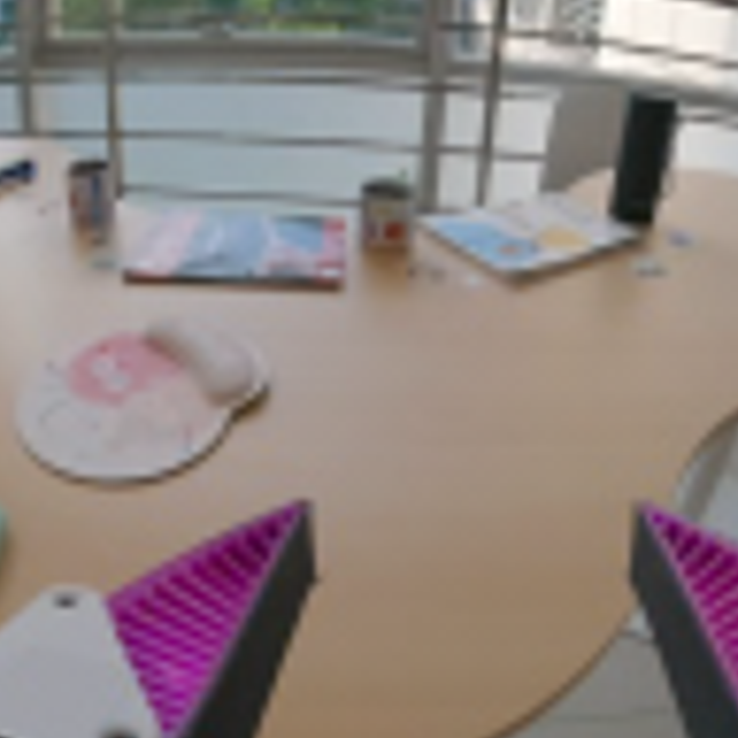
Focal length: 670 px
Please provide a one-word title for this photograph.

Tabletop

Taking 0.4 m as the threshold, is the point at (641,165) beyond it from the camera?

yes

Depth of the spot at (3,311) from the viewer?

The camera is 0.72 m from the spot at (3,311).

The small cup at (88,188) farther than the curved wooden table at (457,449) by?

by 0.31 m

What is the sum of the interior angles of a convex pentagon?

The interior angles of a convex pentagon sum to 540 degrees.

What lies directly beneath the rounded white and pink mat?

The mat lies on the table.

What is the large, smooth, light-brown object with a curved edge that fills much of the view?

It is a table with a wood-coloured top.

